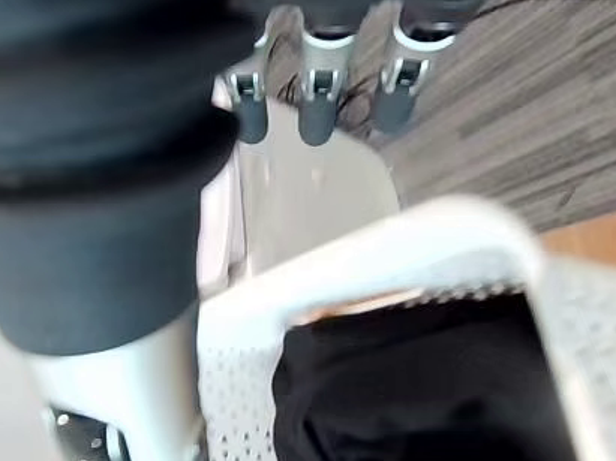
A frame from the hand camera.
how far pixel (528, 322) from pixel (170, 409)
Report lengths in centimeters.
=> Estimated: 16.7 centimeters.
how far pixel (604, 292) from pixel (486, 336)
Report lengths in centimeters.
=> Estimated: 5.6 centimeters.
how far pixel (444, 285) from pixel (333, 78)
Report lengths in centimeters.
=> Estimated: 12.0 centimeters.
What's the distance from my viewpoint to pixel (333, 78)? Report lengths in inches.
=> 6.0 inches.
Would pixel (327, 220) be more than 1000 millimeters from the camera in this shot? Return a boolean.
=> false
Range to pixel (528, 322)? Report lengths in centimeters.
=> Depth: 21.7 centimeters.
